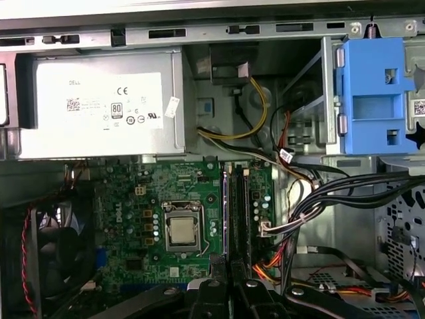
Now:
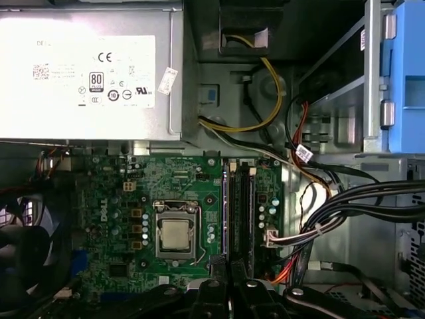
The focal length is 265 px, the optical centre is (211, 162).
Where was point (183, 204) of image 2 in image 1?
[188, 203]
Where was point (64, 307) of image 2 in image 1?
[90, 297]
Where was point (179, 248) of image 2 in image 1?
[186, 242]
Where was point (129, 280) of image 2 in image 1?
[144, 272]
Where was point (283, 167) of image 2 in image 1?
[273, 167]
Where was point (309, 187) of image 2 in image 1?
[296, 183]
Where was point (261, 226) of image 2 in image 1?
[256, 219]
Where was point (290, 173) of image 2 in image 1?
[279, 171]
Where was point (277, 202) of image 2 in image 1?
[268, 197]
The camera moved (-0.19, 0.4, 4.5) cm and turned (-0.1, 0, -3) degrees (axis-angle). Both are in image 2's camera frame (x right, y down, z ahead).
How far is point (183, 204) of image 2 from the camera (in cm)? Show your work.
In image 1: (188, 203)
Lens distortion: small
Corrected for the turn = (188, 203) rotated by (0.1, 0, 3) degrees = (186, 201)
Shift in x = 186 - 183 = 3 px, too small to triangulate
Depth by eye: about 29.5 cm
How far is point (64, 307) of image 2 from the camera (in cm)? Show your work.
In image 1: (90, 297)
Lens distortion: small
Corrected for the turn = (90, 297) rotated by (0.1, 0, 3) degrees = (83, 290)
Shift in x = 83 - 64 = 19 px
Pixels from centre = 83 - 211 = -128 px
Depth = (focal length * move right - pixels from centre * move ahead) / shift = (265 * (-0.19) - (-128) * 4.5) / 19 = (-50.35 - (-576)) / 19 = 525.65 / 19 = 27.7 cm
